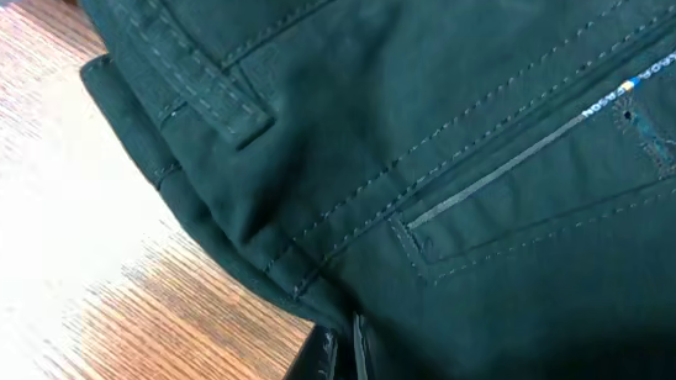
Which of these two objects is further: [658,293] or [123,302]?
[123,302]

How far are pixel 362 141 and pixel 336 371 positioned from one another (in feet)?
0.19

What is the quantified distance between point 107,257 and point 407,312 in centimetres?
9.9

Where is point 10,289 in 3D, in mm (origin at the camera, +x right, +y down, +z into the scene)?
(-113, 34, 142)

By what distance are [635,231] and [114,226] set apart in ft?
0.51

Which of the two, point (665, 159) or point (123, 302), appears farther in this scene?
point (123, 302)

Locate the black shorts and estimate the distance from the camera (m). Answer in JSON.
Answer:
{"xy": [481, 110], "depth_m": 0.103}

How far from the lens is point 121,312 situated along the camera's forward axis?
0.14 meters

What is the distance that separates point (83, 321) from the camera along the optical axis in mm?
137

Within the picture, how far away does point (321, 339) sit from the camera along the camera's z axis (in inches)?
2.99

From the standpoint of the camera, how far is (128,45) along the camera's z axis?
0.11 meters

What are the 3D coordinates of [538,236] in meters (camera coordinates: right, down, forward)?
(0.053, 0.012, 0.103)

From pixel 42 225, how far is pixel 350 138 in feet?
0.36

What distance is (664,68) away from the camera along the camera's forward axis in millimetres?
99

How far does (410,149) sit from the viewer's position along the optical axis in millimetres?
105

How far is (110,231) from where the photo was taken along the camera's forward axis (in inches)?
5.26

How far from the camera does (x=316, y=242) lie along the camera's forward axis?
106 millimetres
